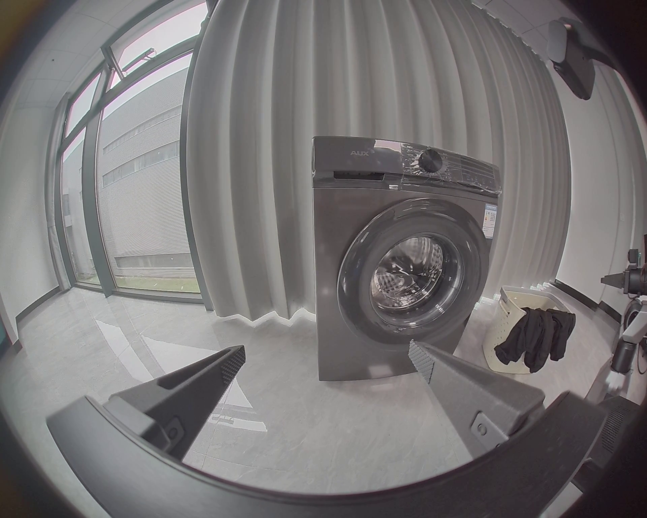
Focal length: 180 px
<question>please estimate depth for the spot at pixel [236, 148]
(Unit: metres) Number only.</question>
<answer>0.700</answer>
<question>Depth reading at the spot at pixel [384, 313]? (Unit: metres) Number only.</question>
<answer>0.542</answer>
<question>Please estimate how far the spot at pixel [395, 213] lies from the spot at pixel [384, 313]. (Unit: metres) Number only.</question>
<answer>0.327</answer>
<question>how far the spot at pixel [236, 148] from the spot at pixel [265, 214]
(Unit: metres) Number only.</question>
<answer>0.359</answer>
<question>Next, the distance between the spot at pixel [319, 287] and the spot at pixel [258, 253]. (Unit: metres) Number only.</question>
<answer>0.556</answer>
